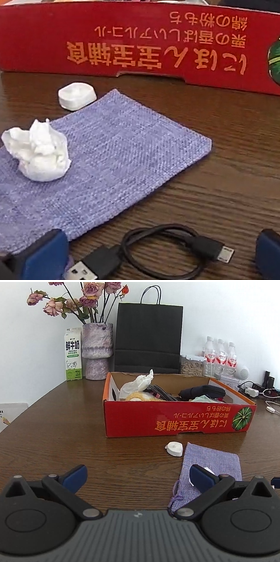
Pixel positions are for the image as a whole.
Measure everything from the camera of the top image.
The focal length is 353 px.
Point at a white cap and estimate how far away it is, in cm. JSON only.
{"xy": [76, 97], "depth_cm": 26.1}
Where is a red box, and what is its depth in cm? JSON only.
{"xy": [172, 47], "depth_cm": 27.0}
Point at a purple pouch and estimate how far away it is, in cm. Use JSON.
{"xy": [86, 170], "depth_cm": 20.3}
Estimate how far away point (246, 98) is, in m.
0.274
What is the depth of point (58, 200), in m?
0.184
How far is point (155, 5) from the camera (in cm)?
25.0
